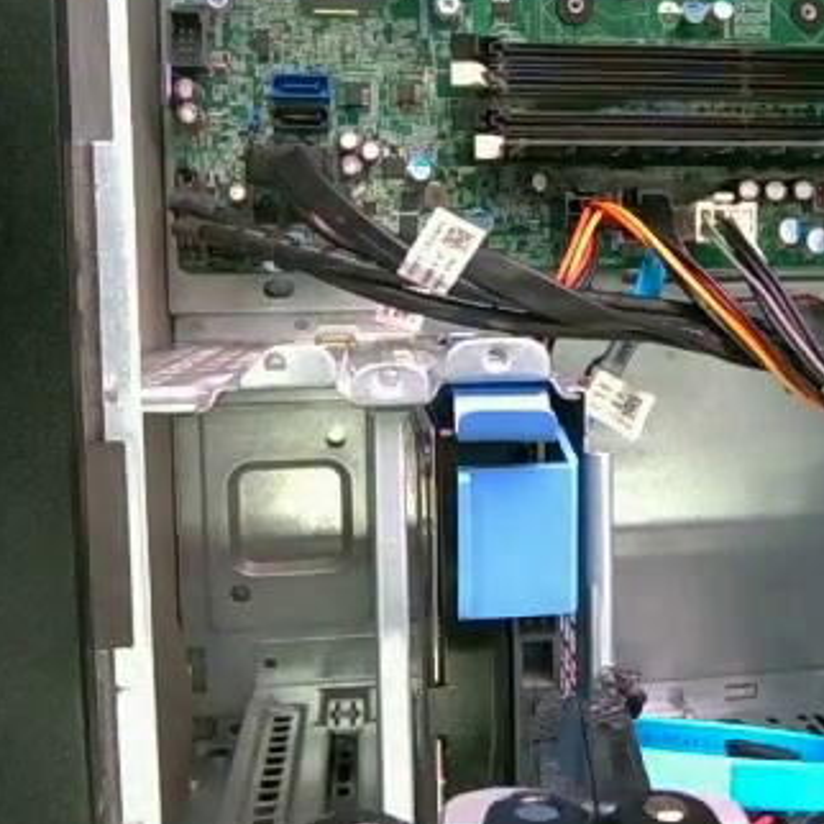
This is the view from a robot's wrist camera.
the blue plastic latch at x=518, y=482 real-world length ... 4 centimeters.
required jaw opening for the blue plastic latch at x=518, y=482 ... 2 centimeters.
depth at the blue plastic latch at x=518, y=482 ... 17 centimeters.
